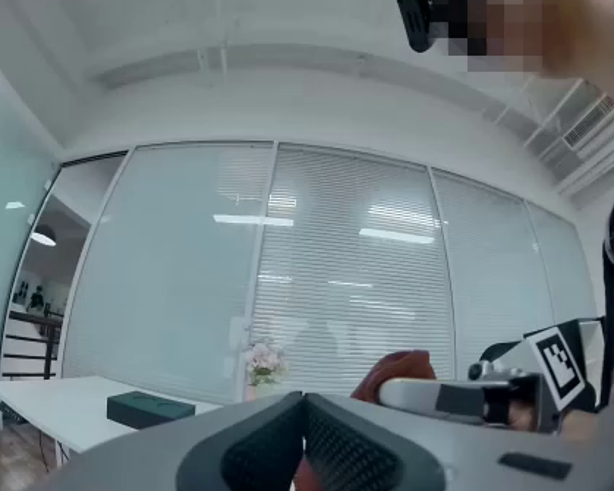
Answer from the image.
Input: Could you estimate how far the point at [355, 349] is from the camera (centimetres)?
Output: 93.2 cm.
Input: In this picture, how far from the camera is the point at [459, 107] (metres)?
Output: 1.772 m.
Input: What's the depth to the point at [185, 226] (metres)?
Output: 1.142 m.
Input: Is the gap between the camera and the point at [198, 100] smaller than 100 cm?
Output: No.
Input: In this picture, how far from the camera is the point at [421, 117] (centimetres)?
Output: 161.1 cm.
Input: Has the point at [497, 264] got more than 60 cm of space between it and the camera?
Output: Yes.
